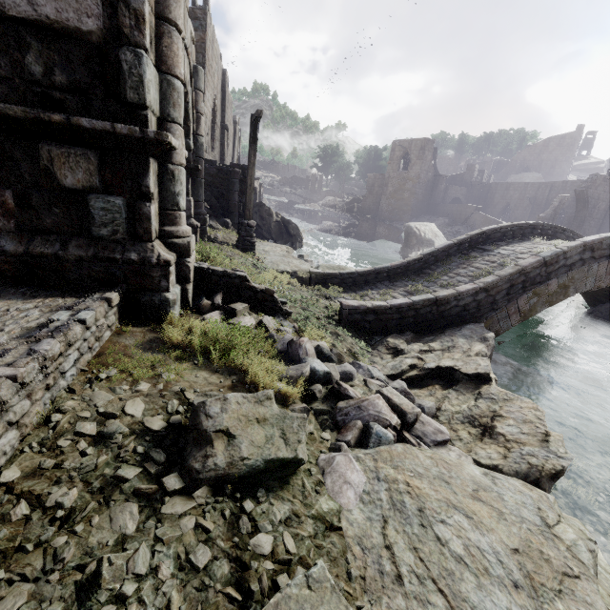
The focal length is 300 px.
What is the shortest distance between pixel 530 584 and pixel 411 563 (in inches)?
38.8

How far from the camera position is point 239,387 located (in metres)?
4.14

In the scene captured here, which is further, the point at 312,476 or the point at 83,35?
the point at 83,35

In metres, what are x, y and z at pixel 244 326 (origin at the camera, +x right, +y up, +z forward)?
(-1.08, -0.38, 5.46)

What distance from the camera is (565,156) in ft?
211

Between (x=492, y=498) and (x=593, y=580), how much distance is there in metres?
0.86

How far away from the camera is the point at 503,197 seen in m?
43.7

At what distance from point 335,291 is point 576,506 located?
8.32 metres

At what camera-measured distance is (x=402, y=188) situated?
45.3 m

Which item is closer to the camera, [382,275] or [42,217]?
[42,217]

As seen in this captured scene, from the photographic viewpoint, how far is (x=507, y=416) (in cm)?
511

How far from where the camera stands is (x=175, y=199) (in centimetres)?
529

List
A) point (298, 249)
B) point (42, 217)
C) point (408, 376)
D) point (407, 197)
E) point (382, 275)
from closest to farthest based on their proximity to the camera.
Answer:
point (42, 217) < point (408, 376) < point (382, 275) < point (298, 249) < point (407, 197)

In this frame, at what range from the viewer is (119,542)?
83.3 inches

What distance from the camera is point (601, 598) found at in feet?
8.75

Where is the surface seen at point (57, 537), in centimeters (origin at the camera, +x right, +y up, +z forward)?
(-166, -156, 205)

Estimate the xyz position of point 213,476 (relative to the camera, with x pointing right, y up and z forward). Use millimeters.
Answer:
(-787, -1480, 2639)

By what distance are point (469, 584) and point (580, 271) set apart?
10835mm

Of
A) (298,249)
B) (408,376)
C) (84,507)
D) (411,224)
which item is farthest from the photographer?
(411,224)

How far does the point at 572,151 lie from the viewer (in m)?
63.4

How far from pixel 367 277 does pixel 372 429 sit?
8908 mm

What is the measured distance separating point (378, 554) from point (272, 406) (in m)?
1.60

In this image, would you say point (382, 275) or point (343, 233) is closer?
point (382, 275)
